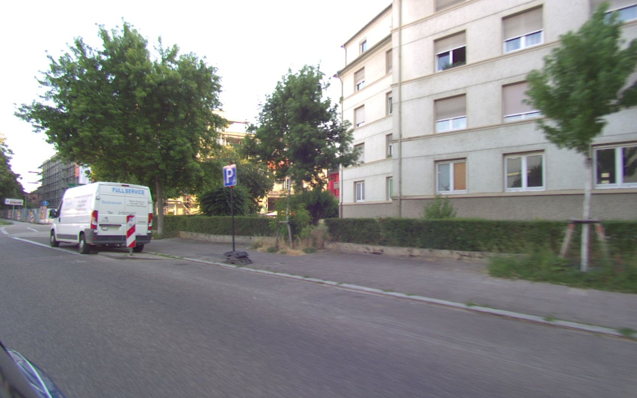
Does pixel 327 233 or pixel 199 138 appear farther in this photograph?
pixel 199 138

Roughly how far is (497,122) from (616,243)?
1028 centimetres

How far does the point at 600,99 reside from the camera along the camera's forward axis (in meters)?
7.36

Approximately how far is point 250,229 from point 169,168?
637cm

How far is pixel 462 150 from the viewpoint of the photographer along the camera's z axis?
16869 millimetres

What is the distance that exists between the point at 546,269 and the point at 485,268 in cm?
156

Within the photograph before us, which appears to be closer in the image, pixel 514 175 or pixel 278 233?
pixel 278 233

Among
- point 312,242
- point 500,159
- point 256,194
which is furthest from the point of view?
point 256,194

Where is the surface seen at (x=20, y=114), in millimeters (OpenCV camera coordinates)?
(-13001, -3564, 15603)

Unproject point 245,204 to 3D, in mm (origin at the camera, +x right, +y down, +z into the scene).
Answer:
(-5404, 399, 26230)

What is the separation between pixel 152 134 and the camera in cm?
1837

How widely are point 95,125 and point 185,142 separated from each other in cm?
400

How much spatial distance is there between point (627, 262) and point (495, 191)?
8944mm

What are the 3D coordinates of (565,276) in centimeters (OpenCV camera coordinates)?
(498, 151, 710)

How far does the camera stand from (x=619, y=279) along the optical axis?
6613 millimetres

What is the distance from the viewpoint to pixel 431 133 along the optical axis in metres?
17.9

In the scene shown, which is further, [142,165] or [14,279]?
[142,165]

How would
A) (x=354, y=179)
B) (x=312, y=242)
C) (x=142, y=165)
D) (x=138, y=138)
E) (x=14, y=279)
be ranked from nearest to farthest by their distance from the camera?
1. (x=14, y=279)
2. (x=312, y=242)
3. (x=142, y=165)
4. (x=138, y=138)
5. (x=354, y=179)

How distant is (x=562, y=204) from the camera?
14177 mm

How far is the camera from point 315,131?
11372mm

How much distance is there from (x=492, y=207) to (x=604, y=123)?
9062 millimetres

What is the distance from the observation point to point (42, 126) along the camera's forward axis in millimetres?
16534

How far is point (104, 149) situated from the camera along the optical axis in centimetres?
1761
